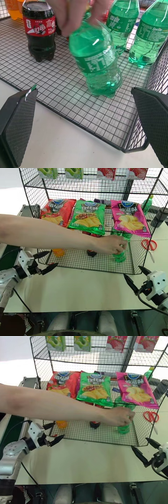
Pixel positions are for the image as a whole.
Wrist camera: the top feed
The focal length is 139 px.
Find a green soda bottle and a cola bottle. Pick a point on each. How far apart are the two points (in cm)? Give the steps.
Green soda bottle: pixel (97, 59), depth ≈ 18.3 cm
Cola bottle: pixel (40, 29), depth ≈ 26.6 cm
Difference across the image ≈ 12.0 cm
Depth difference = 26.6 - 18.3 = 8.3 cm
Straight-line distance = √(difference across the image² + depth difference²) = √(12.0² + 8.3²) = 14.6 cm
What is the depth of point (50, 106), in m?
0.242
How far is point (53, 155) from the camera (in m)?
0.186
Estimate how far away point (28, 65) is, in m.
0.321
